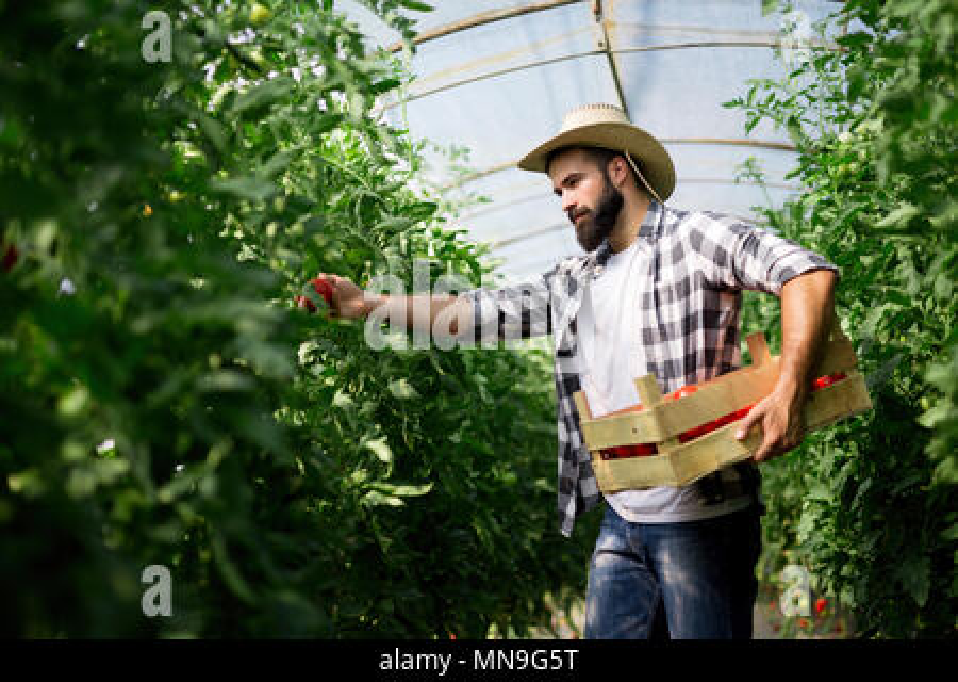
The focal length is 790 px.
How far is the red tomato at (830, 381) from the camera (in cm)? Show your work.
Opposite edges: (812, 384), (846, 375)
True size ≈ 7.9 cm
Size in pixels = sqrt((846 - 812)^2 + (384 - 375)^2) = 35 px
Distance from the camera = focal length * true size / size in pixels = 790 * 7.9 / 35 = 178.3 cm
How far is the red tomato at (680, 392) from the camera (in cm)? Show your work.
Opposite edges: (666, 398), (698, 387)
True size ≈ 7.5 cm
Size in pixels = sqrt((698 - 666)^2 + (398 - 387)^2) = 34 px
Distance from the camera = focal length * true size / size in pixels = 790 * 7.5 / 34 = 174.3 cm
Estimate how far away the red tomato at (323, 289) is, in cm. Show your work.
Opposite edges: (312, 280), (331, 304)
True size ≈ 6.8 cm
Size in pixels = sqrt((331 - 312)^2 + (304 - 280)^2) = 31 px
Distance from the camera = focal length * true size / size in pixels = 790 * 6.8 / 31 = 173.3 cm
